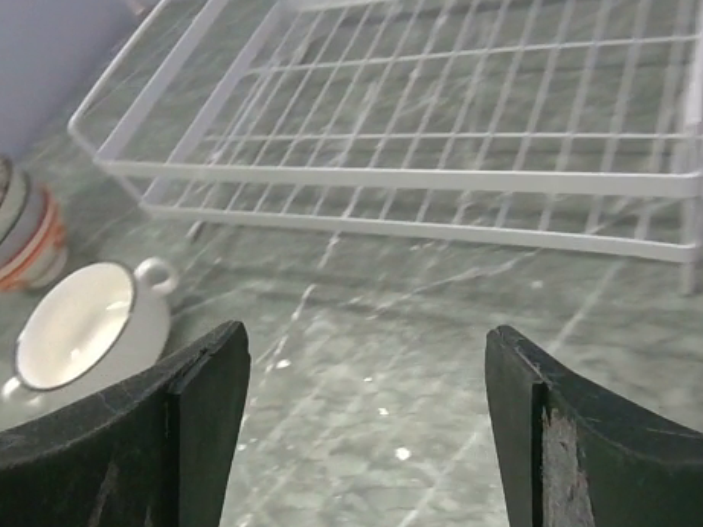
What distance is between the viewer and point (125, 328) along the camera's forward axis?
0.428m

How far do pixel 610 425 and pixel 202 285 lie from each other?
44.3cm

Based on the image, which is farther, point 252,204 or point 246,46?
point 246,46

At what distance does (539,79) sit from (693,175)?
25.1cm

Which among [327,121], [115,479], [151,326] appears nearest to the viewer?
[115,479]

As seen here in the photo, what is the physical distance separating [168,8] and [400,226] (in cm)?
58.1

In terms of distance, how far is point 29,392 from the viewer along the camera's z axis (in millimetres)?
447

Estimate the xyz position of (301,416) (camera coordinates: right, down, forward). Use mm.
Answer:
(-32, 98, 387)

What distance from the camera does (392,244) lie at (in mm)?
435

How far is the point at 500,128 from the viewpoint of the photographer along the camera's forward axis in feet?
1.493

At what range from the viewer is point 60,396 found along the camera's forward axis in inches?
16.82

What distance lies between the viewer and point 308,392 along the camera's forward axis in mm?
394

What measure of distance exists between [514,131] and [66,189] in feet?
1.604

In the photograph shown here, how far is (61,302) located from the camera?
0.488m

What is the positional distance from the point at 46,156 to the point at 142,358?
1.341 ft

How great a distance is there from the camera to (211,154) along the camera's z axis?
23.35 inches

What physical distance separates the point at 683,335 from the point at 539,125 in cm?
19.5

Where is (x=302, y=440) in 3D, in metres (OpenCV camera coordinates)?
(-0.030, 0.111, 0.377)

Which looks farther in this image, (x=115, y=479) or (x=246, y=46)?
(x=246, y=46)

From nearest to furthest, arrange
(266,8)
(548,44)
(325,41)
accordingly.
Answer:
1. (548,44)
2. (325,41)
3. (266,8)

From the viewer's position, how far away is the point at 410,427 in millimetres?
351

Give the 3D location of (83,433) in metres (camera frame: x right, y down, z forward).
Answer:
(-0.036, 0.023, 0.082)

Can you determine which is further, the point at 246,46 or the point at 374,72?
the point at 246,46
